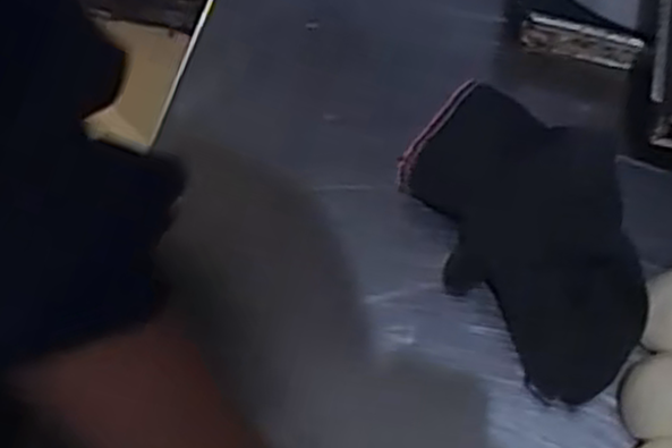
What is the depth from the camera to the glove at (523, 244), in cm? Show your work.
Opposite edges: (465, 83), (603, 392)
Real size parallel to the image plane ≈ 15.9 cm
Size in pixels = √((603 − 465)² + (392 − 83)²) = 338 px
Focal length ≈ 880 px
Depth = focal length × real size ÷ size in pixels = 880 × 15.9 ÷ 338 = 41.4 cm
